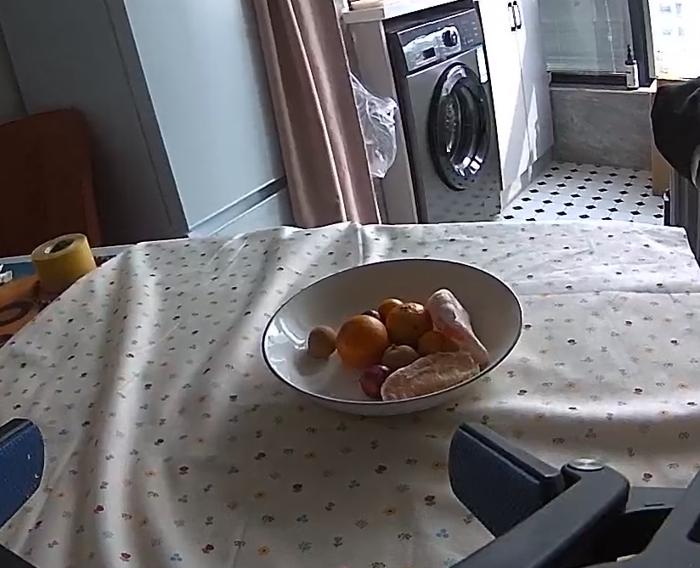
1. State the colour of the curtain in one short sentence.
The curtain is a dusty pinkish brown.
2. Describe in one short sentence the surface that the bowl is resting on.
The bowl is on a table covered with a pale cloth with a small floral print.
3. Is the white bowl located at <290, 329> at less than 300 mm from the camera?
no
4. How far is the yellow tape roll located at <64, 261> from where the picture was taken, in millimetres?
Its depth is about 750 mm.
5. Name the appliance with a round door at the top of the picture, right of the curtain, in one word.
Washer
